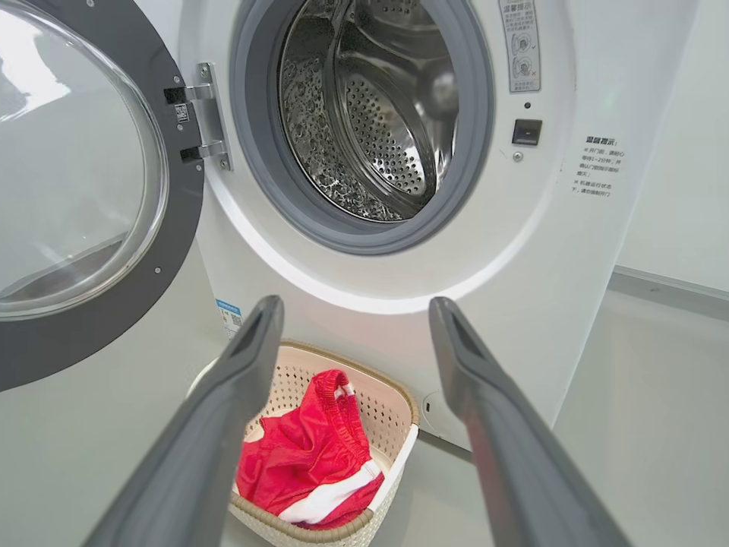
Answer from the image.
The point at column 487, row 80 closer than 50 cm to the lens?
Yes

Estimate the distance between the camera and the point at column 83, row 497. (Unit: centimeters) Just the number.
48.1

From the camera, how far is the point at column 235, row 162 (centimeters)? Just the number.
49.8

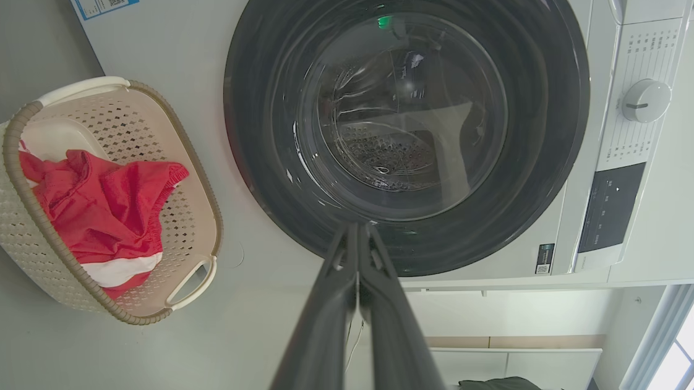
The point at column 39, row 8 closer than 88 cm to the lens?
Yes

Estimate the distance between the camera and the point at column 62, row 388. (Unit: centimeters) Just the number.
39.7

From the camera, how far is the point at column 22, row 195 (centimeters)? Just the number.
24.8

